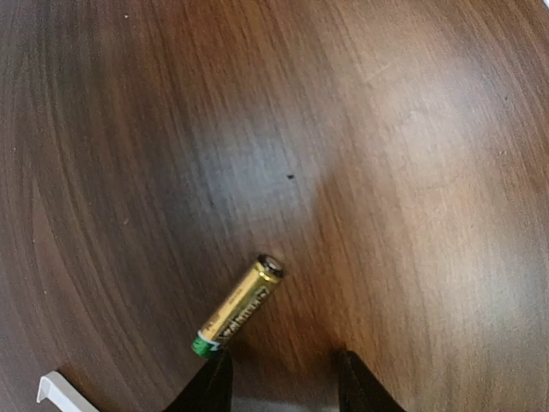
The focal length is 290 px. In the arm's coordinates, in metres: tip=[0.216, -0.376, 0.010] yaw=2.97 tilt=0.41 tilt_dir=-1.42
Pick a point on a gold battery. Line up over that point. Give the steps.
Gold battery: at (238, 305)
Spot straight below the gripper: (286, 359)
Offset right in the image ~ -0.016 m
Offset up in the image ~ 0.023 m
Image right, in the arm's axes = (cos(yaw), sin(yaw)) = (cos(2.97), sin(2.97)) = (-0.985, 0.171)
Image up, in the arm's axes = (-sin(yaw), cos(yaw)) = (-0.171, -0.985)
Move = offset right * image right + offset up * image up = -0.016 * (-0.985, 0.171) + 0.023 * (-0.171, -0.985) = (0.012, -0.025) m
Goal = tip + move = (0.216, -0.376) + (0.012, -0.025) = (0.228, -0.401) m
Length of the move = sqrt(0.012**2 + (-0.025)**2) = 0.028 m
Lined up already (within 0.02 m)? 0.028 >= 0.02, so no
